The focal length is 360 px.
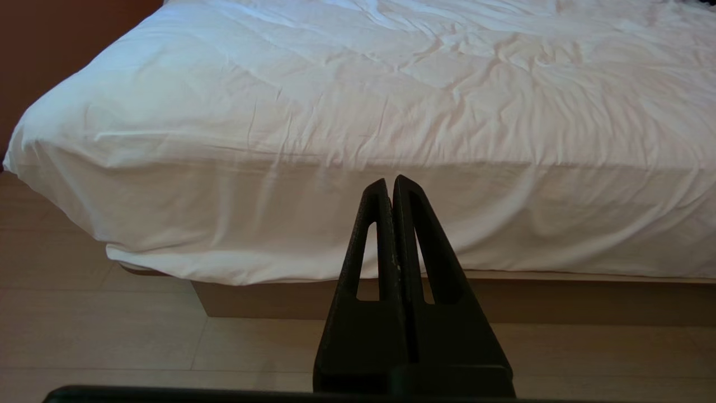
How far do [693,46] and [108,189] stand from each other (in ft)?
3.977

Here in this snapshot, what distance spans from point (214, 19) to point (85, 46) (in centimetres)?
124.6

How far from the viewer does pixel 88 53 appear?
5.456ft

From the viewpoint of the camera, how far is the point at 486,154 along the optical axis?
1.725ft

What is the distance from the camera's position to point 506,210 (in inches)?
21.83

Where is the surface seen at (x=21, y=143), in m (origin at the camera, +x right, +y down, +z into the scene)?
(-0.502, -0.096, 0.560)

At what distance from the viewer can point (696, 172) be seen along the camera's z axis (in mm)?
524

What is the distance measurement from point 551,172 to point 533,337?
594 millimetres

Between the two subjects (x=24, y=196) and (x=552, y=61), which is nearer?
(x=552, y=61)

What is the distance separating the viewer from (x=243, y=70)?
0.623 m

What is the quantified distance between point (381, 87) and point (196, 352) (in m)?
0.762

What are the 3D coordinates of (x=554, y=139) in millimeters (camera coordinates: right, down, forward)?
(297, -99, 535)

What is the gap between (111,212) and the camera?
0.602 meters

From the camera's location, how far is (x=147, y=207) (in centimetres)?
59.3

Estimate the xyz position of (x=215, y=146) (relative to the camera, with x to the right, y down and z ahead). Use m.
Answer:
(-0.195, -0.085, 0.522)

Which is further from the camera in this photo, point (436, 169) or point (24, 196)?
point (24, 196)

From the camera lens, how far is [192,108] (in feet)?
1.789

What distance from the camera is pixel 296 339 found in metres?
0.929

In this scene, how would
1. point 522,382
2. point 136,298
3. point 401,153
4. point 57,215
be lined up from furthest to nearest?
point 57,215
point 136,298
point 522,382
point 401,153

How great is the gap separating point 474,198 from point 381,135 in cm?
17.0

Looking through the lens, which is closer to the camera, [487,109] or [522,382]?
[487,109]

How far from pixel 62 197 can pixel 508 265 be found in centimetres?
76.4

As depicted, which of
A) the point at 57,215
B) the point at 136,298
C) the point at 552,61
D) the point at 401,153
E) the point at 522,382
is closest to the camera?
the point at 401,153
